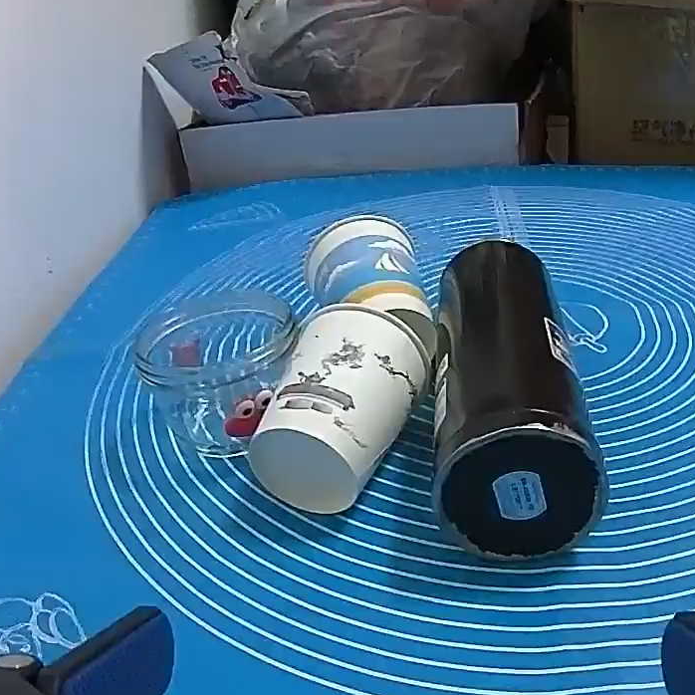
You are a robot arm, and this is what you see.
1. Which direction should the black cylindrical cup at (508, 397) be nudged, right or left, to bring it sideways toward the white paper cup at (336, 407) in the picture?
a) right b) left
b)
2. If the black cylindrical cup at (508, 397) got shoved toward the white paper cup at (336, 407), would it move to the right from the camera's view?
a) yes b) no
b)
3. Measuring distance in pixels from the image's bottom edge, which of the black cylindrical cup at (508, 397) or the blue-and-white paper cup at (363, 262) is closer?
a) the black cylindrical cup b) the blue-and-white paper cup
a)
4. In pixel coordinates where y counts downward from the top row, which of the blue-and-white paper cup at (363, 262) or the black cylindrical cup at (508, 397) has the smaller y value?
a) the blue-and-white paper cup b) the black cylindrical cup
a)
